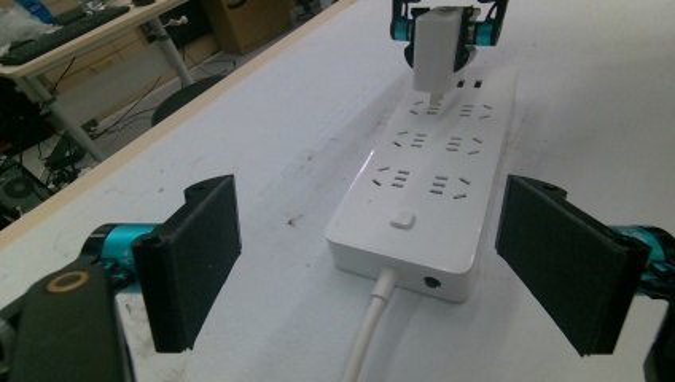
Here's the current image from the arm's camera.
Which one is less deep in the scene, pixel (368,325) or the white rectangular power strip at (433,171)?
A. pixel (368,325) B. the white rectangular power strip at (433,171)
A.
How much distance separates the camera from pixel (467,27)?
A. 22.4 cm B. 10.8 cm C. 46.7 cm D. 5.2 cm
A.
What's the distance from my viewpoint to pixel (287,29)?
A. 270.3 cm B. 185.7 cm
A.
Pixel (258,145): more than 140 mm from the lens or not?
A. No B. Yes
B.
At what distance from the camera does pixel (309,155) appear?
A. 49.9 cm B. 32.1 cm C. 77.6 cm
B.
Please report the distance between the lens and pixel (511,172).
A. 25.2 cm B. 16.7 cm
A.
